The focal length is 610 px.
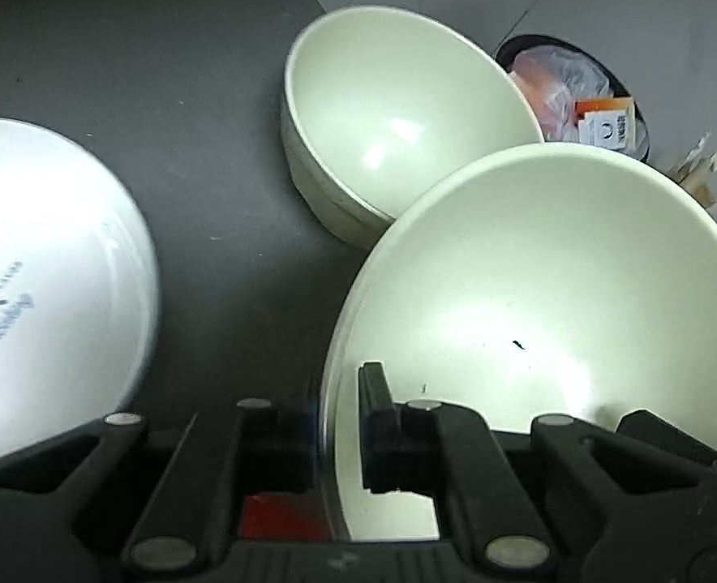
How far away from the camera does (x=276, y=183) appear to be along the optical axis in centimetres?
32.7

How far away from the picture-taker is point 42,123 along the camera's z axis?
0.282m

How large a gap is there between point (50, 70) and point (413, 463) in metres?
0.306

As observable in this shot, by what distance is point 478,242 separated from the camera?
7.25 inches

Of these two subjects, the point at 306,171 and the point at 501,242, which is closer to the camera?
the point at 501,242

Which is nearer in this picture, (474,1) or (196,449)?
(196,449)

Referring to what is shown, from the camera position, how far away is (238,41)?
1.165 ft

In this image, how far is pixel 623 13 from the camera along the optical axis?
718mm

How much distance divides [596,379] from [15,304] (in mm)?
242

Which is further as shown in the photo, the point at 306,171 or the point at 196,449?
the point at 306,171

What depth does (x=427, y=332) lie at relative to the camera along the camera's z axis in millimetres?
195

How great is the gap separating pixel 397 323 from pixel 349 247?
0.487 ft

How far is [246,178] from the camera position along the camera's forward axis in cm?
32.0

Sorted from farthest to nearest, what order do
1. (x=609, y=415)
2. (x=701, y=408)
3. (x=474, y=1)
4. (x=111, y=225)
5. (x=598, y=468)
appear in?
1. (x=474, y=1)
2. (x=111, y=225)
3. (x=609, y=415)
4. (x=701, y=408)
5. (x=598, y=468)

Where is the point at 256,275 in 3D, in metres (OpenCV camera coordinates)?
(-0.051, -0.008, 0.301)

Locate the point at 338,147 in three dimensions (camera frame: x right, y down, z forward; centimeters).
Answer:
(-1.1, -8.3, 34.3)

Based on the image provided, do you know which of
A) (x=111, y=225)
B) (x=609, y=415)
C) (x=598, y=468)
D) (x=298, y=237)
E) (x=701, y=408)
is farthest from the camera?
(x=298, y=237)

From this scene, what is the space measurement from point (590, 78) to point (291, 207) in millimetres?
512

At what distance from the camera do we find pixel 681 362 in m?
0.180

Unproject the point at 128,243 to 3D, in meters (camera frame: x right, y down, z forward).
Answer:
(-0.100, -0.020, 0.251)

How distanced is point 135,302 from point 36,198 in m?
0.074

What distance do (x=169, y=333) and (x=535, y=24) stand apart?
2.612 feet

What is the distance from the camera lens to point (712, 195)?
0.608 metres
